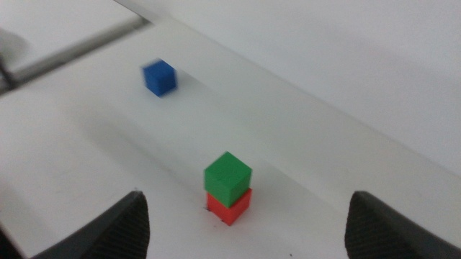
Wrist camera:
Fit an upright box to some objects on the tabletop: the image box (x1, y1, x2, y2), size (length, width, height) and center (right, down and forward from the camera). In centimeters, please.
red cube: [207, 188, 252, 226], [6.6, 3.4, 5.5], [-0.2, 12.5, 50.8] cm
blue cube: [143, 60, 176, 97], [4.9, 4.7, 5.4], [-14.8, -10.5, 68.9] cm

